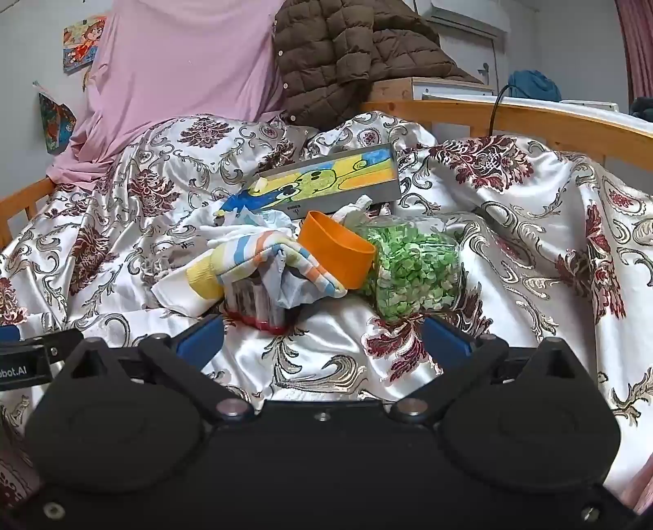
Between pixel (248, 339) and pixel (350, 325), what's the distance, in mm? Around 96 millimetres
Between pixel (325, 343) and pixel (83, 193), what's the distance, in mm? Around 893 millimetres
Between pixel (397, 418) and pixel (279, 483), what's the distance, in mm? Around 27 millimetres
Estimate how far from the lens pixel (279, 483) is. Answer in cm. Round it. Around 4 centimetres
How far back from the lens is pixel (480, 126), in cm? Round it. Around 49 centimetres
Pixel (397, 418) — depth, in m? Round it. Around 0.05 metres
